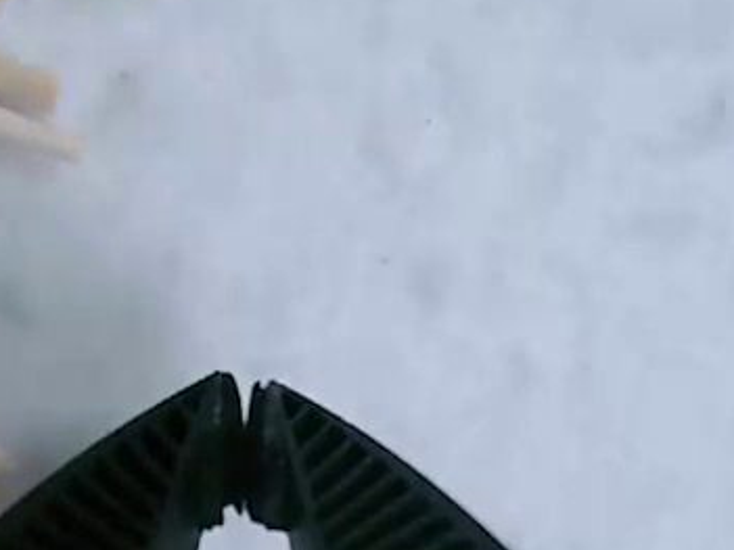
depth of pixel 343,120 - 176mm
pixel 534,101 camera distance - 191mm
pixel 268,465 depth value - 120mm
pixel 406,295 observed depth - 175mm
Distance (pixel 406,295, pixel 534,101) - 49mm
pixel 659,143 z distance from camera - 199mm
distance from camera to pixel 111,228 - 158mm
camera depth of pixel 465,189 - 182mm
